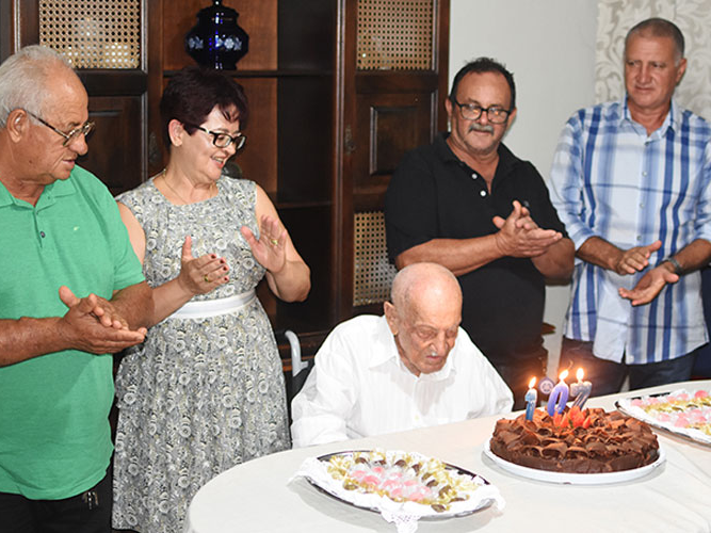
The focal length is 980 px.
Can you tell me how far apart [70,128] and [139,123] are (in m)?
0.83

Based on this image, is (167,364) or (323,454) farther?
(167,364)

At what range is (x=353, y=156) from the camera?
345 cm

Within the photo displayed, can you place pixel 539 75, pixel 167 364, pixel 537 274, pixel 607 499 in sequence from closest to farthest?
1. pixel 607 499
2. pixel 167 364
3. pixel 537 274
4. pixel 539 75

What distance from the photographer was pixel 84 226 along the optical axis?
2.26 meters

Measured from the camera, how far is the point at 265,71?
11.1 feet

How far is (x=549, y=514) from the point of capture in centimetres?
185

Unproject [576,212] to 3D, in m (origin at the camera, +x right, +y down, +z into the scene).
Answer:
(0.79, -0.19, 3.50)

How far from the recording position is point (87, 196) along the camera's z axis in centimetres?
232

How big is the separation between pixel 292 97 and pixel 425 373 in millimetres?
1569

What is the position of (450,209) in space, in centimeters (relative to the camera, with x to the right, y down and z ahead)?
(31, -18, 317)

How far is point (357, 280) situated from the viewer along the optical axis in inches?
140

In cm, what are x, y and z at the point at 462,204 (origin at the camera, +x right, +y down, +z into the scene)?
(34, -20, 316)

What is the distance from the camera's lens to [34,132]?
215 cm

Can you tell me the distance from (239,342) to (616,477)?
3.61ft

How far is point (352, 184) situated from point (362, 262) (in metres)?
0.29

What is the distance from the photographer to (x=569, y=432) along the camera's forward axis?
209 centimetres

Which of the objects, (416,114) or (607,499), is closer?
(607,499)

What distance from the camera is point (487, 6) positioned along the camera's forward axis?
388 cm

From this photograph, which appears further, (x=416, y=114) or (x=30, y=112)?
(x=416, y=114)

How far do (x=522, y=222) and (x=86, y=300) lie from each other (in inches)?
54.8

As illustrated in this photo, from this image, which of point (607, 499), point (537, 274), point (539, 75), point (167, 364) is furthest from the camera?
point (539, 75)

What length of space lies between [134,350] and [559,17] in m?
2.38
